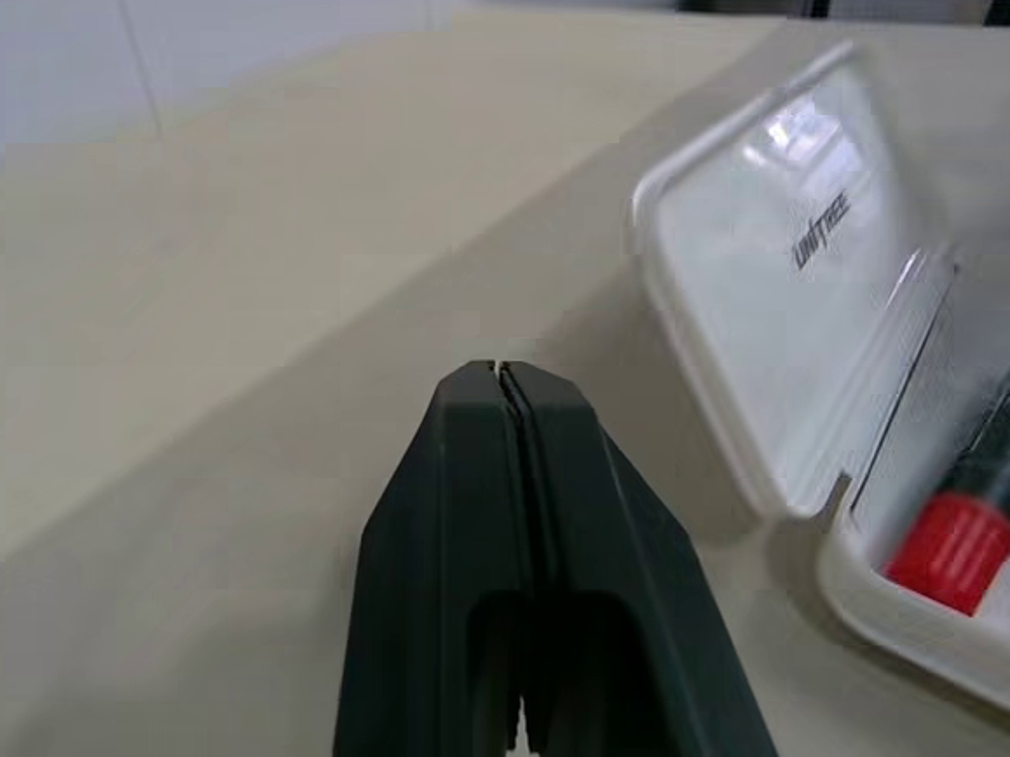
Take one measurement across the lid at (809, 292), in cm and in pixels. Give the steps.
True size ~ 10.1 cm
Edge pixels: (729, 118), (877, 439)
Size in the image = sqrt((877 - 729)**2 + (439 - 118)**2) = 353 px
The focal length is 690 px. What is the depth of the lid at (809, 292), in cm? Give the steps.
Depth = focal length * true size / size in the image = 690 * 10.1 / 353 = 19.7 cm
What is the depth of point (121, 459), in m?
0.230
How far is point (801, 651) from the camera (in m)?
0.150
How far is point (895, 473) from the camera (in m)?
0.185
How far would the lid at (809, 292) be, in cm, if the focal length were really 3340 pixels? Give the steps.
Depth = focal length * true size / size in the image = 3340 * 10.1 / 353 = 95.6 cm
